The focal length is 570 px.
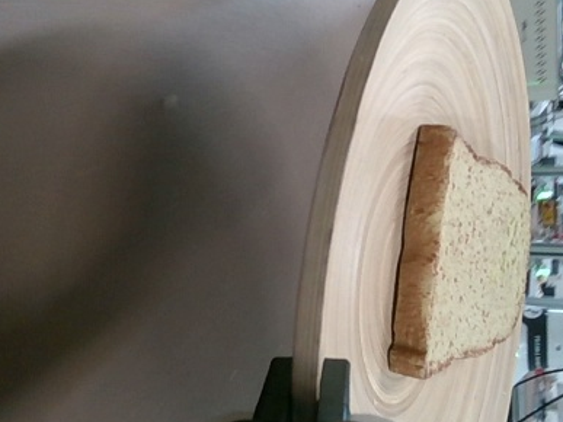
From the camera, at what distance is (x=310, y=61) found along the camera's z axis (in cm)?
41.9

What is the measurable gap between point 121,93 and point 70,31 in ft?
0.110

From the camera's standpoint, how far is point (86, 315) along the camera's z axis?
9.19 inches

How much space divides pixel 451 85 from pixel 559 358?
3.084ft

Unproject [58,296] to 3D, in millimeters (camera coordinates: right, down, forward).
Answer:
(-83, 32, 221)

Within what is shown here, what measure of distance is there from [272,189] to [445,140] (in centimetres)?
15.2

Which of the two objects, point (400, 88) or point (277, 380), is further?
point (400, 88)

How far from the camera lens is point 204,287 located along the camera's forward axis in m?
0.303

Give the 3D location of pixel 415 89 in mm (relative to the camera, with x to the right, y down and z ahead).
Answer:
(56, -51, 232)

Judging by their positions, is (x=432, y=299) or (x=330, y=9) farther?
(x=330, y=9)

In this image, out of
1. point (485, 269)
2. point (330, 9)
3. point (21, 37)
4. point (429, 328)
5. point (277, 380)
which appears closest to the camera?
point (277, 380)

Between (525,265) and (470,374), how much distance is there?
7.9cm

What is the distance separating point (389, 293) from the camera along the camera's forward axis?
0.243 metres

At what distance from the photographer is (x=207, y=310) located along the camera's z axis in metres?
0.306

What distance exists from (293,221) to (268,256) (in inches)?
1.65

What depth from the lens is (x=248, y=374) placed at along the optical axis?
13.51 inches

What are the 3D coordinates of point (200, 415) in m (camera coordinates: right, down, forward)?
(-0.042, 0.106, 0.300)

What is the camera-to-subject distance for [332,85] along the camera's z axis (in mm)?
458

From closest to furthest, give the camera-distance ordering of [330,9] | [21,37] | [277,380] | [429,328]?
[277,380] → [21,37] → [429,328] → [330,9]

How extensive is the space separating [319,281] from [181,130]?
0.169m

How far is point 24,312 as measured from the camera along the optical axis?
20.8cm

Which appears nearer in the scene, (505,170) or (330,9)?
(505,170)

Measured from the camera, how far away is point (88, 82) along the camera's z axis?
23.3 centimetres
